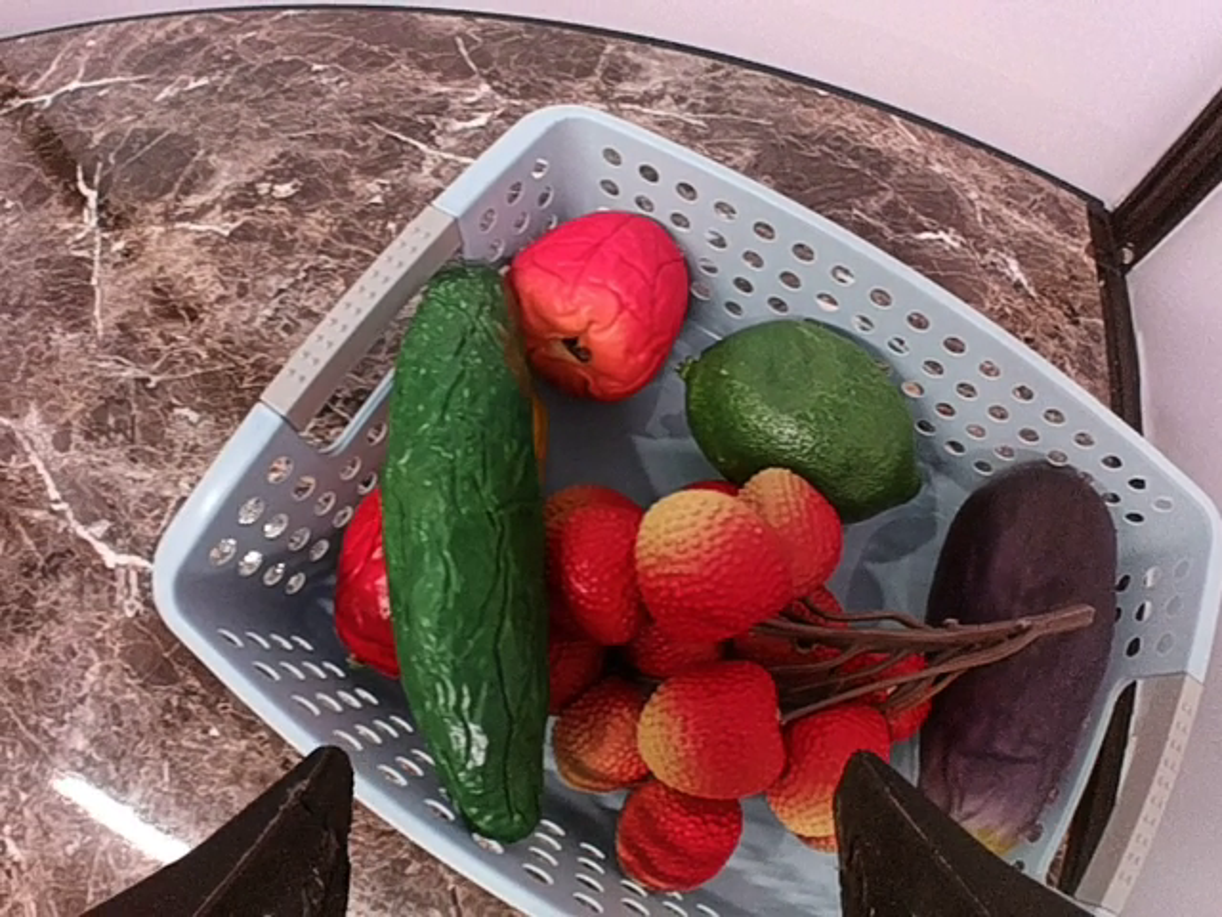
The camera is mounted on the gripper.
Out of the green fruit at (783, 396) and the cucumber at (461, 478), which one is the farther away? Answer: The green fruit
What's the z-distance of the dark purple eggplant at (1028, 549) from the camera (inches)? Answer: 7.0in
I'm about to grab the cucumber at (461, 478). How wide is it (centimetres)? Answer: 4.0cm
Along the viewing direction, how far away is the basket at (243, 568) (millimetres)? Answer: 177mm
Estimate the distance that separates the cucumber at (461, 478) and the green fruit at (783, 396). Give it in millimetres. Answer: 102mm
